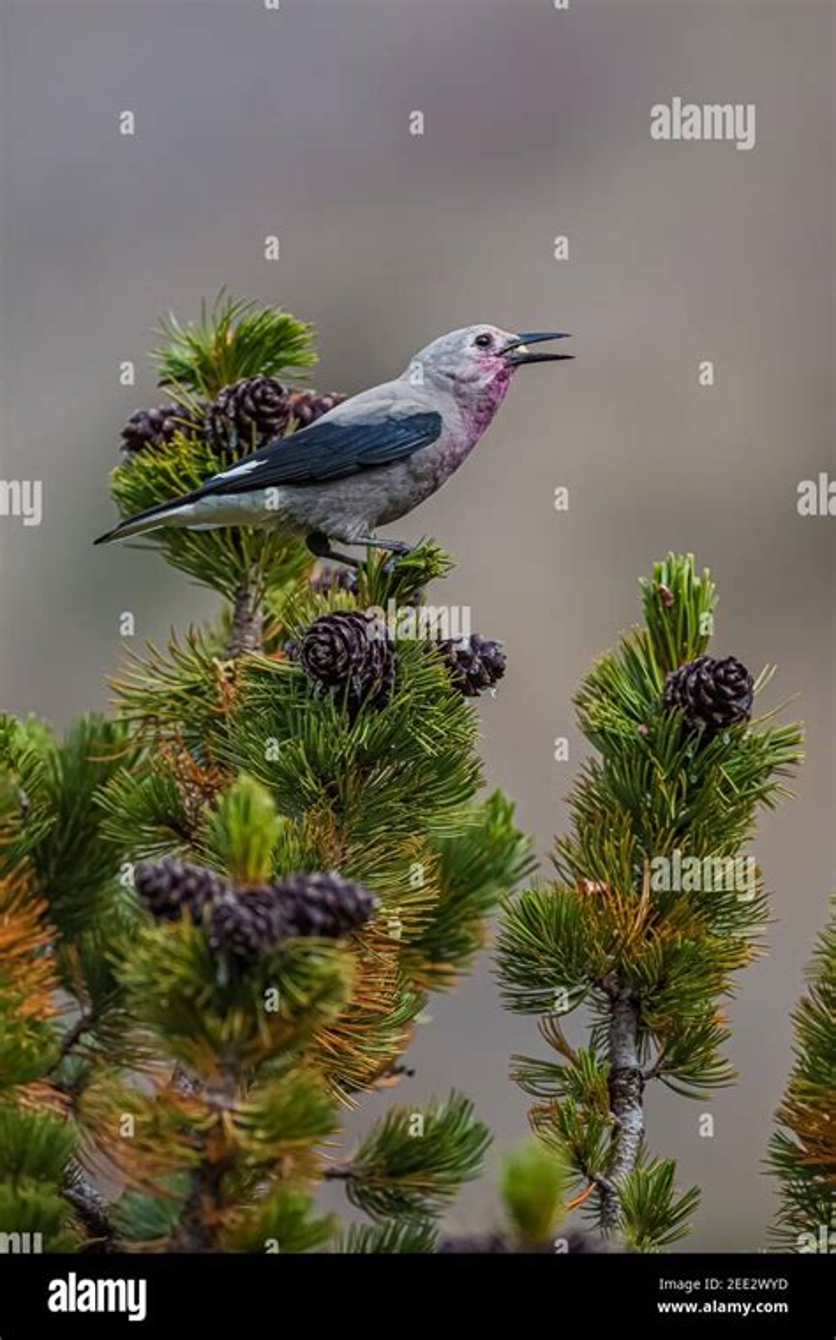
1. I'd like the distance from the camera to the pine cone at (350,656). Tell me briefly.
1031 mm, roughly.
2. From the camera's point of view, is the spot at (515,859) or the bird at (365,452) farther away? Tell me briefly.
It would be the bird at (365,452).
3. What's the distance to the spot at (708,781) from the camera position? Tell me briefly.
About 1052 mm from the camera.
4. What's the depth of the spot at (466,866) in this frame? Tell me briefly.
The camera is 1154 mm from the spot at (466,866).
5. Distance of the spot at (604,891) from the lens? Tell me briefly.
I'd say 1039 mm.
6. What distance separates the pine cone at (350,656) from the bird at (365,452)? Tell me briefly.
Around 415 mm, point to point.
